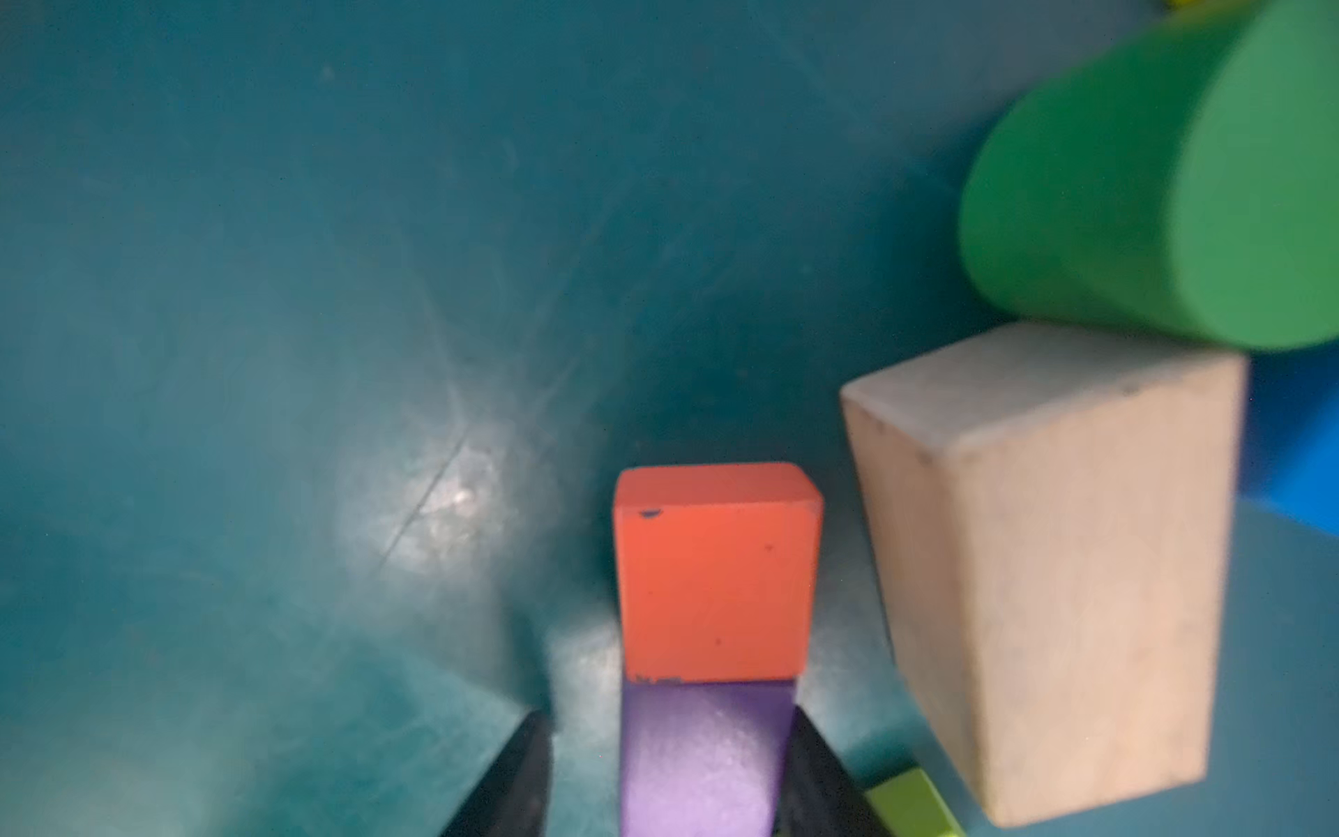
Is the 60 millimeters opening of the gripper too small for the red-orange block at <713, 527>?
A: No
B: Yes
A
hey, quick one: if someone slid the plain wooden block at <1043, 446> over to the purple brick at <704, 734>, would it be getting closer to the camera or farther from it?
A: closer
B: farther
B
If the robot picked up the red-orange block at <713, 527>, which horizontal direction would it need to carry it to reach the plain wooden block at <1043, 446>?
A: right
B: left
A
